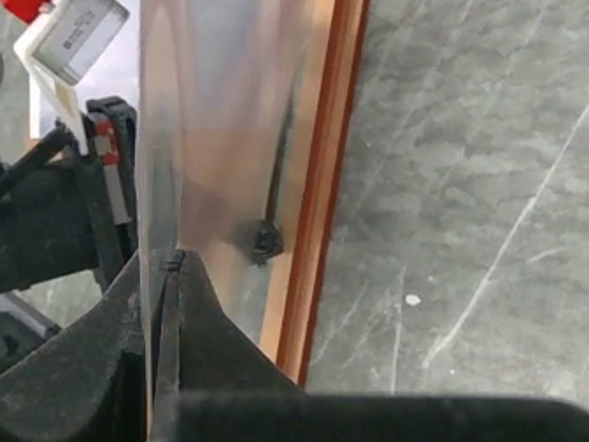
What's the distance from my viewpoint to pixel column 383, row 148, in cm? approximately 39.7 centimetres
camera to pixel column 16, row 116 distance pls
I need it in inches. approximately 26.8 inches
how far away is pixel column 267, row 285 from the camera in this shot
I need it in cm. approximately 44.5 centimetres
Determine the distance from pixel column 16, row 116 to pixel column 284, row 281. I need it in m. approximately 0.374 metres
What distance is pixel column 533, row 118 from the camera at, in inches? approximately 13.5 inches
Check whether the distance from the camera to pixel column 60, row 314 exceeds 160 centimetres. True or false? false
